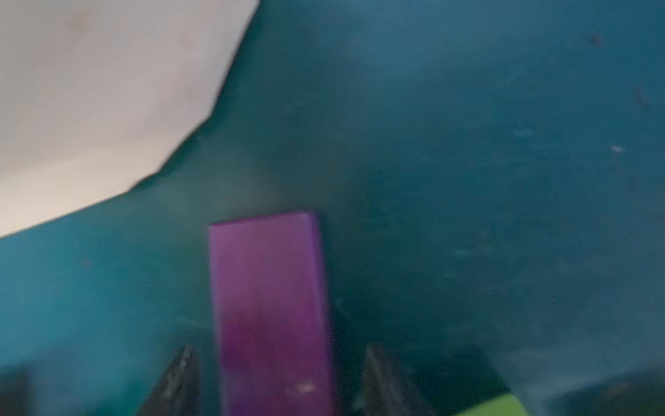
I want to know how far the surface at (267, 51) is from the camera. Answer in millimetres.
The depth is 113 millimetres.
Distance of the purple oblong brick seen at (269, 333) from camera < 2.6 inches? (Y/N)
N
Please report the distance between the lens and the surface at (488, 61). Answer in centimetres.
The camera is 10.8 centimetres from the surface at (488, 61).
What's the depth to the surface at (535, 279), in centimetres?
It's 10.8 centimetres away.
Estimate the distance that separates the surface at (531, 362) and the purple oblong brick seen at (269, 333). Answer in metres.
Straight line: 0.064 metres.
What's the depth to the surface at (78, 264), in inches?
The surface at (78, 264) sits about 4.8 inches away.
